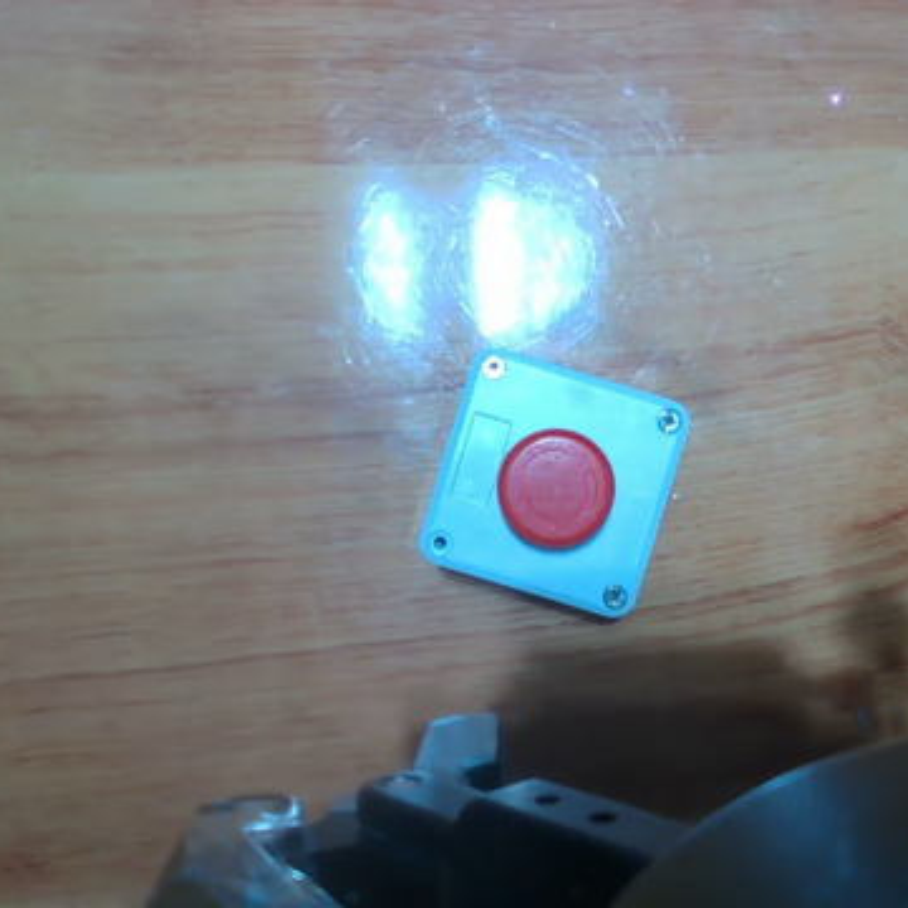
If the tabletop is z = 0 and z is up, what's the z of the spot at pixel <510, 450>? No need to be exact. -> 85 mm
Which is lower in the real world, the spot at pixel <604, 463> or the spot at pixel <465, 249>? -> the spot at pixel <465, 249>
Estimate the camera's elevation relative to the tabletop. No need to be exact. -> 428 mm
